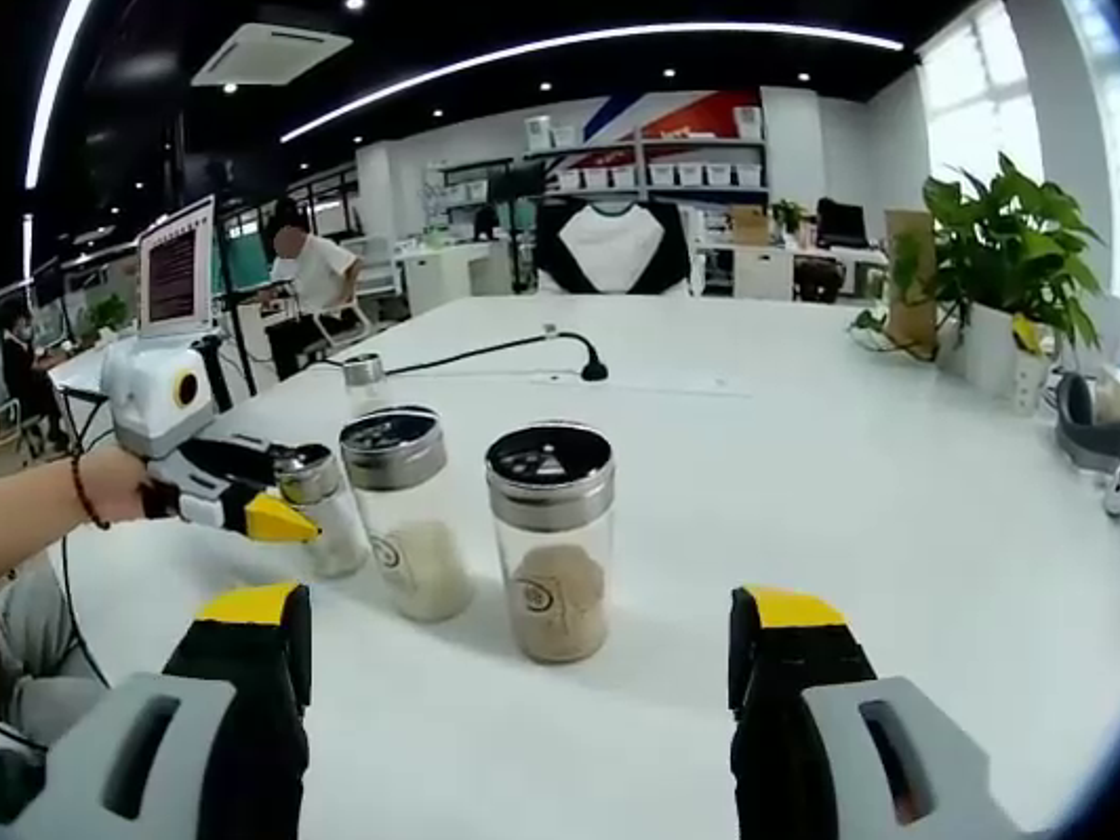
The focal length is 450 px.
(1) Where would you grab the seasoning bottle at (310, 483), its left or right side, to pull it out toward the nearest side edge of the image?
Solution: left
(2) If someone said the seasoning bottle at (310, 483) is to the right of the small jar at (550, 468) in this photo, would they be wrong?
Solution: yes
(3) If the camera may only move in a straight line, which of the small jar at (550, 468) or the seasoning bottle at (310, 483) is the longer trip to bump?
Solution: the seasoning bottle
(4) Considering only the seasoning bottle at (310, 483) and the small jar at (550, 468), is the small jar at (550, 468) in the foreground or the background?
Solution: the foreground
